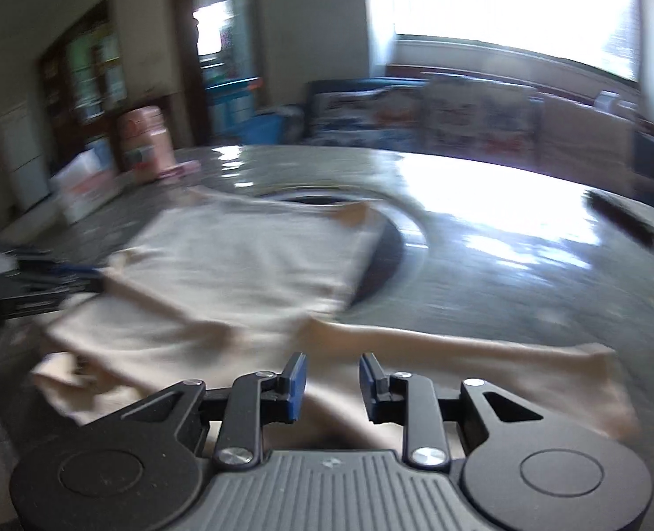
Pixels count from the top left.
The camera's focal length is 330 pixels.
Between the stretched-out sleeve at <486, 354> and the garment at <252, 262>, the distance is 234 millimeters.
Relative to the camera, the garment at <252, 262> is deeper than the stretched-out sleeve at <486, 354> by 128 millimeters.
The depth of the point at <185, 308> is 258 millimeters.
